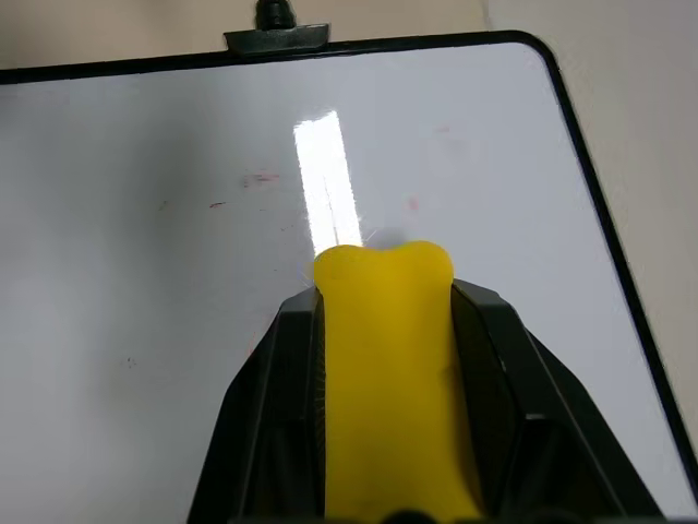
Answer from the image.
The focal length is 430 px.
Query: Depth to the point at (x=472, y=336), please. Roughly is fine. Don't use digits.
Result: Three inches
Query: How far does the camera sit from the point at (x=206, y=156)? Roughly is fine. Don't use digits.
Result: Four inches
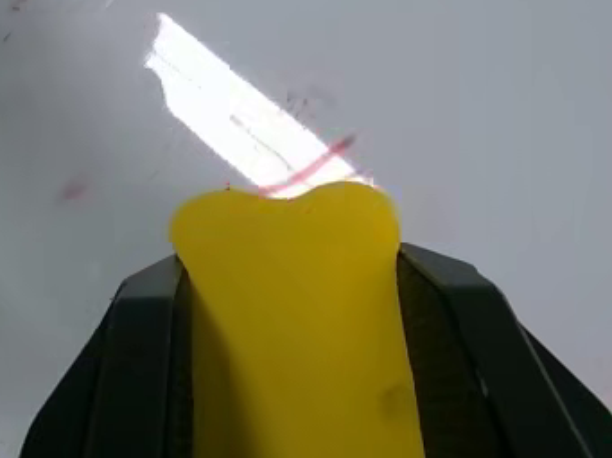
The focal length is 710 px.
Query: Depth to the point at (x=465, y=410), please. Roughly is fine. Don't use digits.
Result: Three inches
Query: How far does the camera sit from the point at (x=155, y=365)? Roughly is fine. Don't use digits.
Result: Three inches
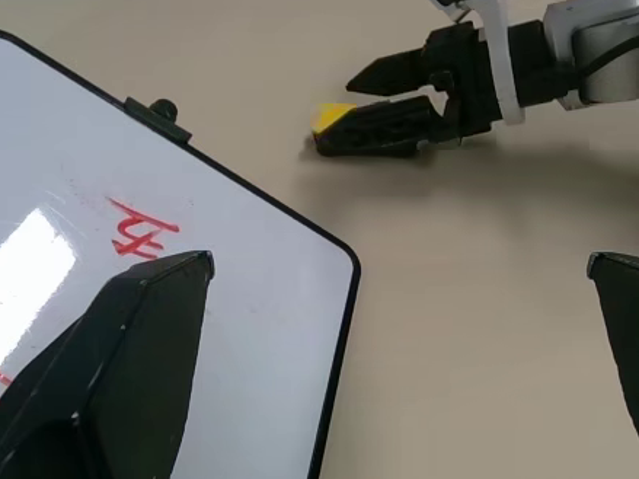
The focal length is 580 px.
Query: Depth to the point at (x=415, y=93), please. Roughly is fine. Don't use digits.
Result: Sixteen inches
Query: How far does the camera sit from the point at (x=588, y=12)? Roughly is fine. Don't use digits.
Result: Twelve inches
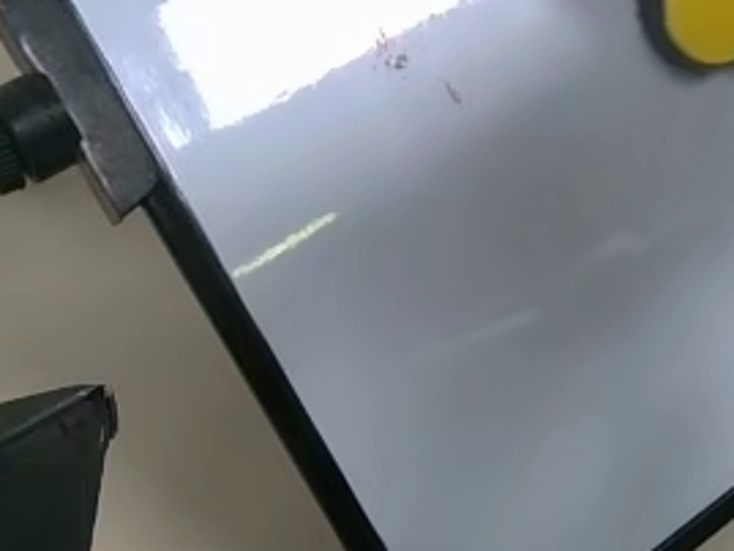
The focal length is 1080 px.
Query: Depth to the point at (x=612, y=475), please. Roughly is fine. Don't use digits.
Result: Six inches
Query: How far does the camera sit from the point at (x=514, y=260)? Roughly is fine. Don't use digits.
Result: Six inches
